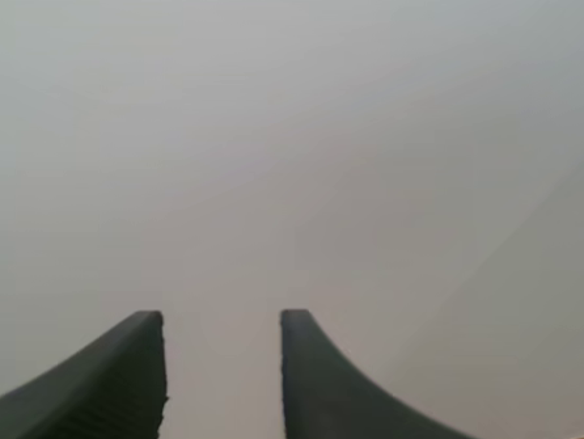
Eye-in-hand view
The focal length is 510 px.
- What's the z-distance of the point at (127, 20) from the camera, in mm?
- 393 mm
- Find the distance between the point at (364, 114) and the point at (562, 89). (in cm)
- 17.9 cm
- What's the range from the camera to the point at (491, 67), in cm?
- 44.0 cm
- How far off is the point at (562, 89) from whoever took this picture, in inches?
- 17.9 in
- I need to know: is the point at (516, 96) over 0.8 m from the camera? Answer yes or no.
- No
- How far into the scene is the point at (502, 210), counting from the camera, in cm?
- 48.9 cm
